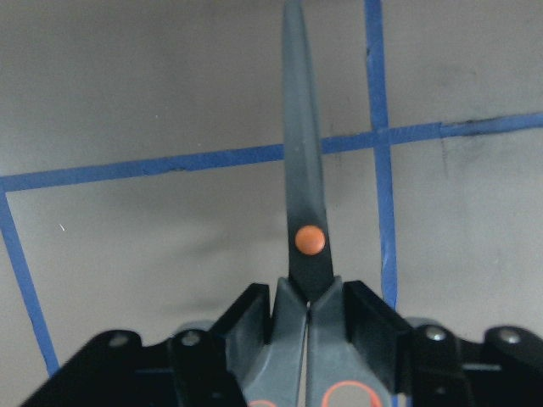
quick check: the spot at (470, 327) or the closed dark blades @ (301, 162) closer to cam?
That would be the closed dark blades @ (301, 162).
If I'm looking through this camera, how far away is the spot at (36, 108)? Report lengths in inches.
About 9.4 inches from the camera.
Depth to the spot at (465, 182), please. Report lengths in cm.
Around 25.1 centimetres.
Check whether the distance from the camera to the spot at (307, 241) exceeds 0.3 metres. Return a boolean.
false
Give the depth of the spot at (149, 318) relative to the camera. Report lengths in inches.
It's roughly 10.6 inches from the lens.
